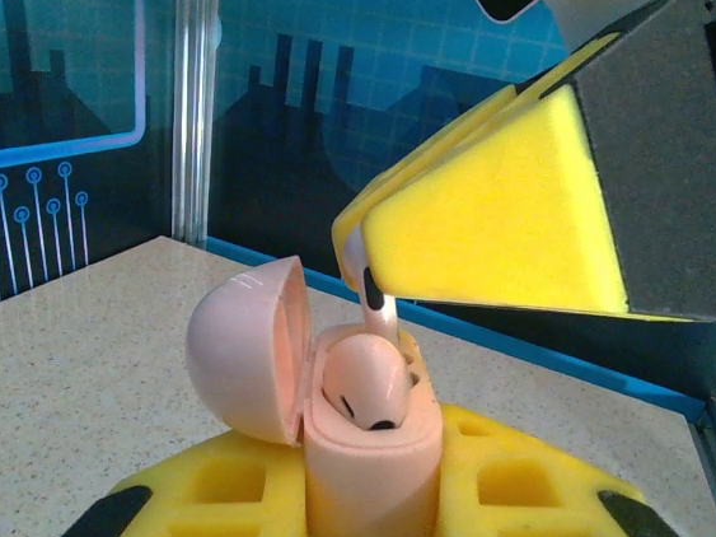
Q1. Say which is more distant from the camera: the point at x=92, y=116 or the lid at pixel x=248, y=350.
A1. Between the point at x=92, y=116 and the lid at pixel x=248, y=350, the greater distance from the camera belongs to the point at x=92, y=116.

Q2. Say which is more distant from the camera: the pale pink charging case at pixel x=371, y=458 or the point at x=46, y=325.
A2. Between the pale pink charging case at pixel x=371, y=458 and the point at x=46, y=325, the greater distance from the camera belongs to the point at x=46, y=325.

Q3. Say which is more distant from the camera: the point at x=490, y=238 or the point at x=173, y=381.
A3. Between the point at x=490, y=238 and the point at x=173, y=381, the greater distance from the camera belongs to the point at x=173, y=381.

